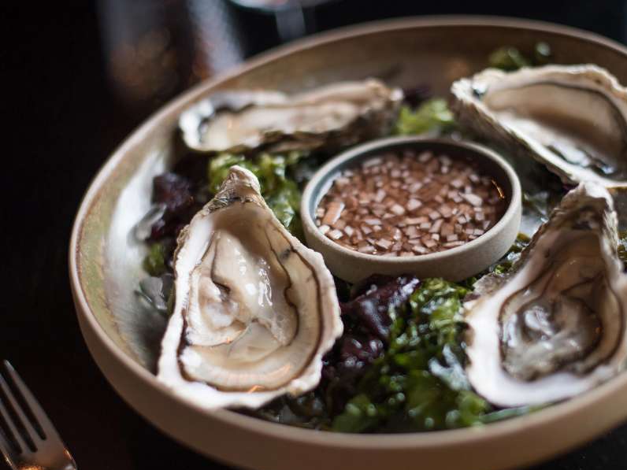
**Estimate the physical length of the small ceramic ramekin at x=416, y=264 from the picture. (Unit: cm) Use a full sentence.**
The longest visible dimension of the small ceramic ramekin at x=416, y=264 is 8.1 cm.

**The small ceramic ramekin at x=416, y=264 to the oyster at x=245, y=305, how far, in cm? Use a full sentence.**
Measured point to point, the small ceramic ramekin at x=416, y=264 and the oyster at x=245, y=305 are 6.3 cm apart.

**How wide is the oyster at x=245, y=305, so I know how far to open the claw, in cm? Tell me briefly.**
For the oyster at x=245, y=305, the width is 5.7 cm.

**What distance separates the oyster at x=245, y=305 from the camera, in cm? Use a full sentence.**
Looking through the camera, the oyster at x=245, y=305 is about 37.8 cm away.

